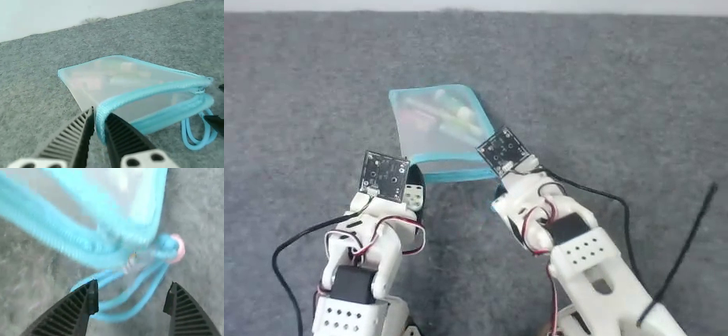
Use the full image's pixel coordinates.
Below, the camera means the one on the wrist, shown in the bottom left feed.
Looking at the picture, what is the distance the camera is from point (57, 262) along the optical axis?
17.5cm

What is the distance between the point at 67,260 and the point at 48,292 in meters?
0.029

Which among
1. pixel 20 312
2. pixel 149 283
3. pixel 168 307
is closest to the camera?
pixel 168 307

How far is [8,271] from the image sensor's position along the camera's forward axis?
167 millimetres

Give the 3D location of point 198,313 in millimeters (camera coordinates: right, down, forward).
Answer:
(41, 29, 99)

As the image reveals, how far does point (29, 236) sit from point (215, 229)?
171 millimetres

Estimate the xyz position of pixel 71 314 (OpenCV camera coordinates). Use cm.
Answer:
(-1.9, 3.0, 10.1)

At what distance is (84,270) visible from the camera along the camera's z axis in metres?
0.177

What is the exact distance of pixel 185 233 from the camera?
0.661 feet

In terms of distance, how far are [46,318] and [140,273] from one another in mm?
105

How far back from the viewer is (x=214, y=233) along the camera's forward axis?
0.206 metres

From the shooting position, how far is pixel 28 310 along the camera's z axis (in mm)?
164

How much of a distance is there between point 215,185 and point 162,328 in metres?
0.153

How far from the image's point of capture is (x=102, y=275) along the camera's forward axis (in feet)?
0.586

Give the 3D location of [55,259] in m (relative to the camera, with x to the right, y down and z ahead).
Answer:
(-0.046, 0.006, 0.175)

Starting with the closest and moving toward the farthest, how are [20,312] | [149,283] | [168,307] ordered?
[168,307] → [20,312] → [149,283]

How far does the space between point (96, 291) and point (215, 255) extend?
0.135m

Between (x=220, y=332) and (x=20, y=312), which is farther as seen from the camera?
(x=220, y=332)

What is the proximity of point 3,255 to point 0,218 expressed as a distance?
0.030 m

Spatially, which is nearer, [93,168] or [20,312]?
[20,312]

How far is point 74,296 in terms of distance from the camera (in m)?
0.113

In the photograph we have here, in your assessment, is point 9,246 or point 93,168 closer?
point 9,246

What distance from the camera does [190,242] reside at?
200mm
